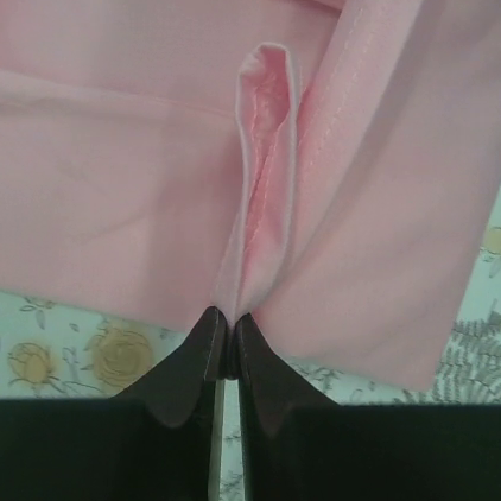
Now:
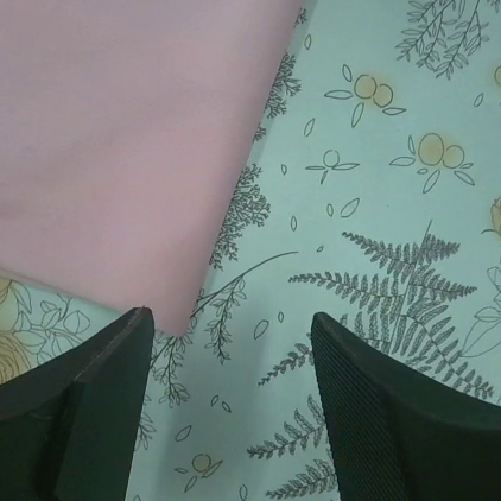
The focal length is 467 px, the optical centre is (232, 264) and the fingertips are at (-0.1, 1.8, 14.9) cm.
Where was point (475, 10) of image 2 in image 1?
out of view
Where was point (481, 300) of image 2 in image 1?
out of view
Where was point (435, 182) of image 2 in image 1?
[499, 268]
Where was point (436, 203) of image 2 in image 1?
[500, 285]
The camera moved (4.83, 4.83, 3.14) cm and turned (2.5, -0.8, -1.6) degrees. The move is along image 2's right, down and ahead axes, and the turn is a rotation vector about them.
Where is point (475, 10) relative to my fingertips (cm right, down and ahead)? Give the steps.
Match in image 1: out of view, so can't triangulate
Depth ~ 18.5 cm
Right of the camera ~ 9.8 cm
Down from the camera ~ -10.2 cm
Offset = (right, down, depth) - fingertips = (9.8, -10.2, 18.5) - (-0.1, 1.8, 14.9) = (9.9, -12.0, 3.6) cm
Between the fingers? no
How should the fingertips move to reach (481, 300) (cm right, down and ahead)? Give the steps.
Match in image 1: out of view, so can't triangulate
Depth ~ 19.2 cm
Right of the camera = (x - centre x) * depth / focal length = (481 - 232) * 19.2 / 467 = 10.2 cm
Down from the camera = (y - centre y) * depth / focal length = (300 - 264) * 19.2 / 467 = 1.5 cm
Offset = (right, down, depth) - fingertips = (10.2, 1.5, 19.2) - (-0.1, 1.8, 14.9) = (10.3, -0.3, 4.3) cm
Between the fingers? no
